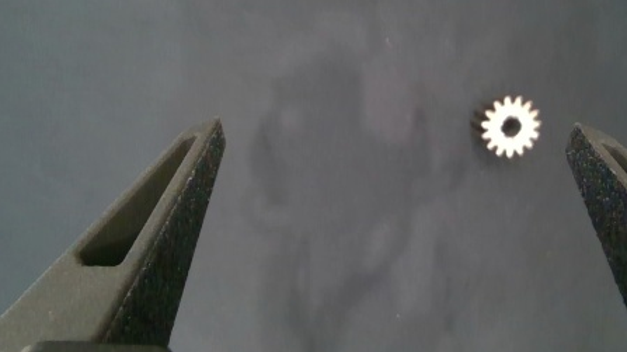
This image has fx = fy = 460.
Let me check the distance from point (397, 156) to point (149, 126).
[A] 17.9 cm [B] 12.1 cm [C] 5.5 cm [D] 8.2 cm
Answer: [A]
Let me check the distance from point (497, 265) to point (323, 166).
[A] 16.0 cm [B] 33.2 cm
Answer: [A]
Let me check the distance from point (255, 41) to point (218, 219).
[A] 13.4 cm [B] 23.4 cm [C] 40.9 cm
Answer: [A]
